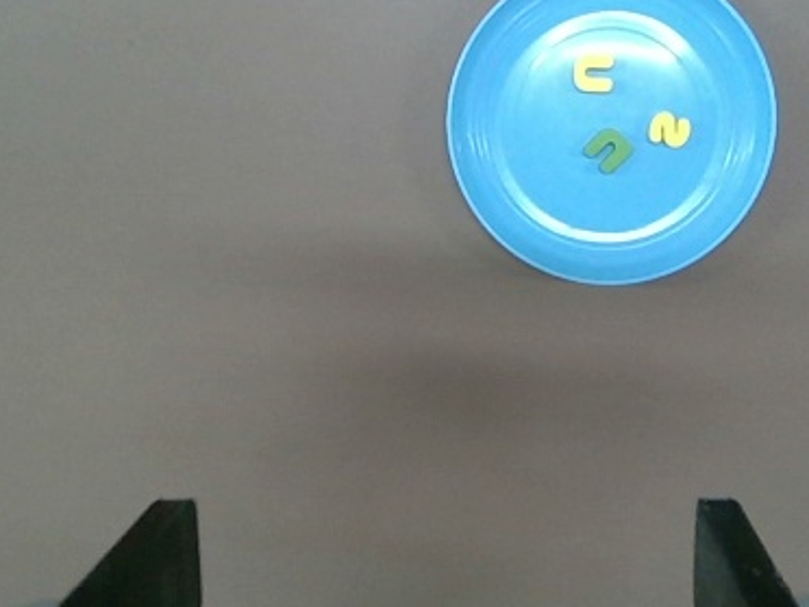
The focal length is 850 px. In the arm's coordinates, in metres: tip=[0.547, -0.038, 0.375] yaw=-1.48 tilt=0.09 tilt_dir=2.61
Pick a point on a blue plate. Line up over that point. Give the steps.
Blue plate: pixel (614, 96)
Where the gripper would land: (519, 201)
Error right in the picture: about 0.059 m
Error up in the picture: about 0.064 m
Picture right, in the arm's axes = (cos(yaw), sin(yaw)) = (cos(-1.48), sin(-1.48)) = (0.091, -0.996)
Picture up, in the arm's axes = (-sin(yaw), cos(yaw)) = (0.996, 0.091)
Move = error right * picture right + error up * picture up = 0.059 * (0.091, -0.996) + 0.064 * (0.996, 0.091) = (0.069, -0.053) m
New position = tip + move = (0.547, -0.038) + (0.069, -0.053) = (0.616, -0.091) m
Distance to move = sqrt(0.069^2 + (-0.053)^2) = 0.087 m
Lined up to begin with (within 0.02 m)? 0.087 >= 0.02, so no
